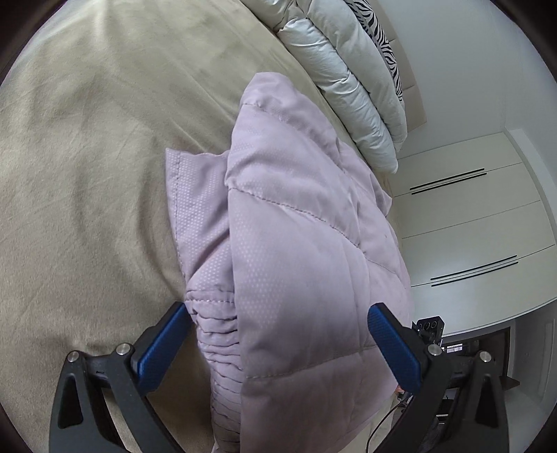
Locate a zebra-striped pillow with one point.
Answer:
(383, 42)

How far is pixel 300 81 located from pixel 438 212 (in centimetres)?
183.0

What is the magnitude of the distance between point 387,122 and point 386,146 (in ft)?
0.292

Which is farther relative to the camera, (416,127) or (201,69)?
(416,127)

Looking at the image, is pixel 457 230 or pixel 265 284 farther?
pixel 457 230

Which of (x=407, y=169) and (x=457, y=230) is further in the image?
(x=407, y=169)

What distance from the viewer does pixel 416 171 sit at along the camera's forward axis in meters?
1.764

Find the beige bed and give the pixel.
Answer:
(87,157)

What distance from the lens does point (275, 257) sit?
0.281 feet

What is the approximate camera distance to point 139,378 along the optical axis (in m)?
0.048

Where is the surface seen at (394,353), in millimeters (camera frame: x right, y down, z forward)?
(53, 51, 76)

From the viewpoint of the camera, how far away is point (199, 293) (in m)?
0.083

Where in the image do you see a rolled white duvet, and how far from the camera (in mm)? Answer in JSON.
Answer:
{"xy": [348, 80], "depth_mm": 455}

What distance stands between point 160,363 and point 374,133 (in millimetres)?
768

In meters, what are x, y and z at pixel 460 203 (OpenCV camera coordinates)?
(1.637, -0.333, 1.376)

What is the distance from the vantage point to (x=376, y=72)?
42.7 cm

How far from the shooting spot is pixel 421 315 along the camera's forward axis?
1.404 metres

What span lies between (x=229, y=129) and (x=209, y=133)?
26 millimetres

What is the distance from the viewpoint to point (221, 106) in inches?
5.41

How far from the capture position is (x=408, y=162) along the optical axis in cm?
185.5

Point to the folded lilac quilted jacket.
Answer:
(296, 244)
